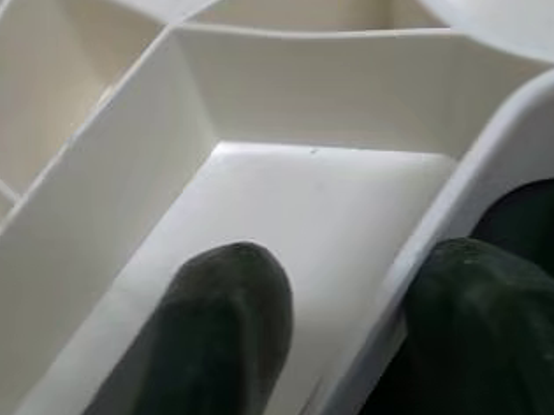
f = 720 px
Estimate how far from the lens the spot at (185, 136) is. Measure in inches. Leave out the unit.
5.8
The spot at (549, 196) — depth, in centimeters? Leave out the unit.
12.8
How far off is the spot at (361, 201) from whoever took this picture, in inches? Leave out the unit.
5.3
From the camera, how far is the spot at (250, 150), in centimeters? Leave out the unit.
15.1
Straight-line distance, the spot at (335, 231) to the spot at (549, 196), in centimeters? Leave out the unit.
3.9
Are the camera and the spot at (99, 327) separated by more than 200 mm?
no
